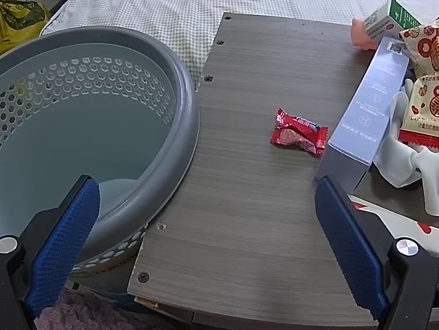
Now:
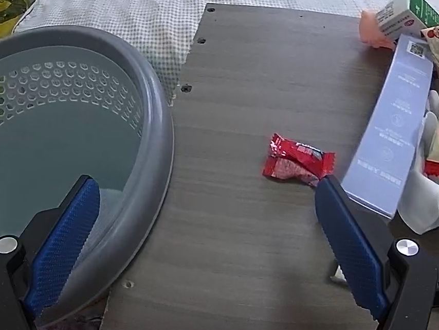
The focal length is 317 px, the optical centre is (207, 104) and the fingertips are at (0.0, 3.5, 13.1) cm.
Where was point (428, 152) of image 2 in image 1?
[402, 123]
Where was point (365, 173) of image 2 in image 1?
[348, 133]
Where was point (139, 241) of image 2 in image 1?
[166, 196]
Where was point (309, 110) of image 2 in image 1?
[309, 97]
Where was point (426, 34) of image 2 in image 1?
[403, 35]
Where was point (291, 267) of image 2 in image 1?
[295, 213]
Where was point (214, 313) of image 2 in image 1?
[232, 248]
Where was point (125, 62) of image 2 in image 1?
[158, 54]
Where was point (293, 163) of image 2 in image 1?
[294, 132]
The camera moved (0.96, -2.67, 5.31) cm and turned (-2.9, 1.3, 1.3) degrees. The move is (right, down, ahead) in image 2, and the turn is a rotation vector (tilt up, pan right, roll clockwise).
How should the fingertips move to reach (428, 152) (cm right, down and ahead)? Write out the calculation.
Same point in image 1: (402, 123)
Lens distortion: too large to triangulate
Depth ~ 14.7 cm
Right of the camera ~ 12.6 cm
Down from the camera ~ 2.7 cm
From the fingertips = (right, down, depth) - fingertips = (12.6, 2.7, 14.7) - (0.0, 3.5, 13.1) = (12.6, -0.8, 1.6) cm
If I closed now, would that point be between the fingertips? no
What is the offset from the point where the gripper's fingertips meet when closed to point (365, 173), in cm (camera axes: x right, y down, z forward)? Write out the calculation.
Same point in image 1: (348, 133)
Lens distortion: too large to triangulate
Depth ~ 13.7 cm
Right of the camera ~ 7.7 cm
Down from the camera ~ 3.3 cm
From the fingertips = (right, down, depth) - fingertips = (7.7, 3.3, 13.7) - (0.0, 3.5, 13.1) = (7.7, -0.2, 0.6) cm
If I closed now, would that point be between the fingertips? no
